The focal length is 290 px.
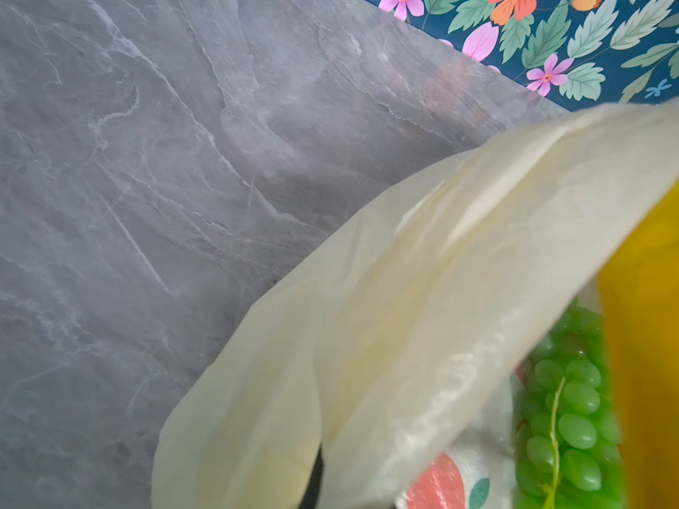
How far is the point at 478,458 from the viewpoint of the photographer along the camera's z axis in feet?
0.60

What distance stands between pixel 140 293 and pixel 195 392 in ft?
0.19

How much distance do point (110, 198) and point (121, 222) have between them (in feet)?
0.05

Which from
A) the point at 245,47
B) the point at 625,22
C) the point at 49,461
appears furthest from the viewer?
the point at 625,22

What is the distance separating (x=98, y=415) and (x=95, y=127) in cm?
15.0

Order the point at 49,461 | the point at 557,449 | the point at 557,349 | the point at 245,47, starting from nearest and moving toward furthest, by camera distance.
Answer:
1. the point at 49,461
2. the point at 557,449
3. the point at 557,349
4. the point at 245,47

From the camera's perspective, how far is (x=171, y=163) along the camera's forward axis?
18.4 cm

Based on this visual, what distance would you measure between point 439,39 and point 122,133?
39.6cm

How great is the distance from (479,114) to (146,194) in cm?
33.8

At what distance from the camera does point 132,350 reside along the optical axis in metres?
0.14

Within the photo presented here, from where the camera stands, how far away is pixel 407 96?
29.1 centimetres

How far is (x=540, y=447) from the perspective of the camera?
0.17m

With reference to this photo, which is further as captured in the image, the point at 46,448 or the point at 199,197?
the point at 199,197

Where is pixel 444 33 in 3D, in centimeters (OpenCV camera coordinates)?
(14.2, -27.7, 37.8)

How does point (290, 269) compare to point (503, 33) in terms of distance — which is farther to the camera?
point (503, 33)

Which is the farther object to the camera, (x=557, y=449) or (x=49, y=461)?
(x=557, y=449)

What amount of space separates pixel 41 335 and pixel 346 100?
0.25 meters

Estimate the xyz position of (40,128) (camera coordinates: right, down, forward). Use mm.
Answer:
(-167, -66, 167)

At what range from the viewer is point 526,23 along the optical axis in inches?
14.13

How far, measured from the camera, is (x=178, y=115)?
19.7 centimetres

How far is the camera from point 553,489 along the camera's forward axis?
162mm

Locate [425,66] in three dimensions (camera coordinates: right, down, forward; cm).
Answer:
(9.8, -20.0, 32.1)

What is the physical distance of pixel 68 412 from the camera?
5.12 inches
